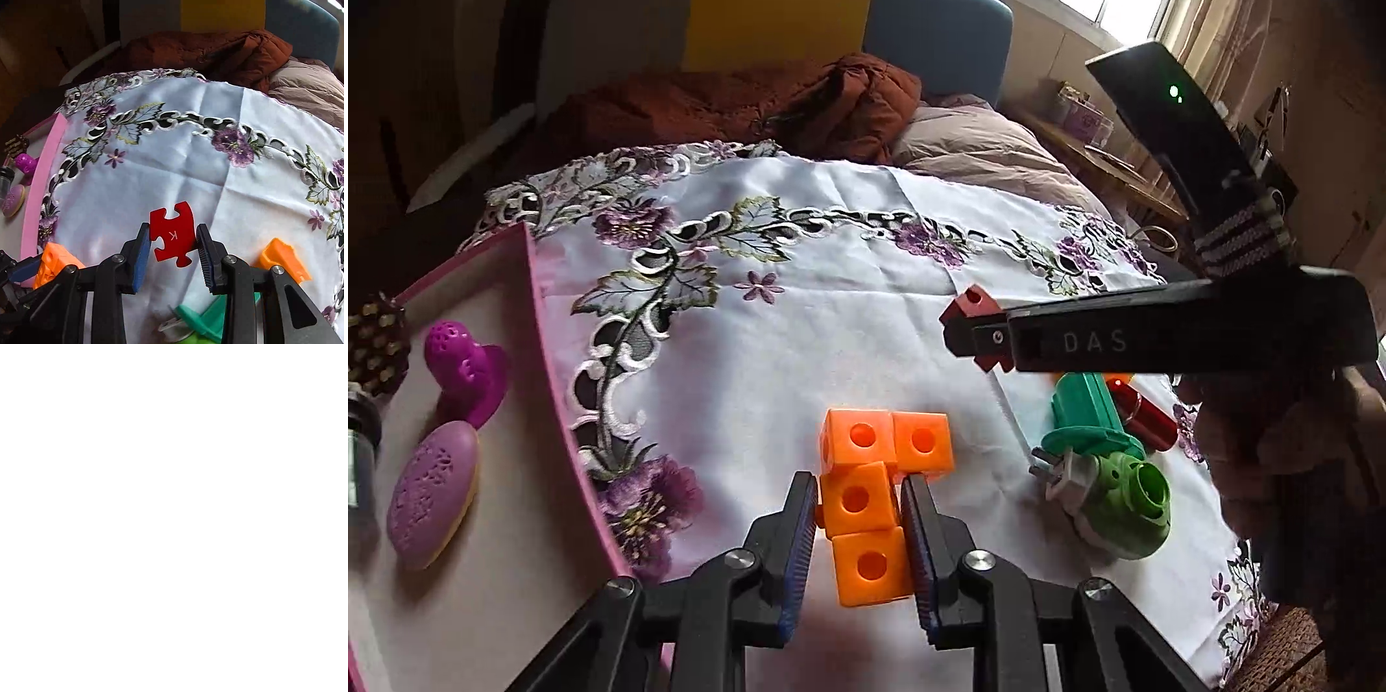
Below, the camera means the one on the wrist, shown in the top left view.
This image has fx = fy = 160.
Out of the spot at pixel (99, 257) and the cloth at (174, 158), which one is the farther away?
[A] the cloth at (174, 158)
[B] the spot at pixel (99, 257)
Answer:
[A]
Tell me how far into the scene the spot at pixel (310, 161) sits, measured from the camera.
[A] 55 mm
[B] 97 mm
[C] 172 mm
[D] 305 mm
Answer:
[C]
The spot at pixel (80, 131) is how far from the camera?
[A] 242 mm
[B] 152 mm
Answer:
[A]
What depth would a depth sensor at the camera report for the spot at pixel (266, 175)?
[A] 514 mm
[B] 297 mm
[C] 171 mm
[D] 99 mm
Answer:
[C]
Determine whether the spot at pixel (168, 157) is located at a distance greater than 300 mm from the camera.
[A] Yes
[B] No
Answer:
[B]
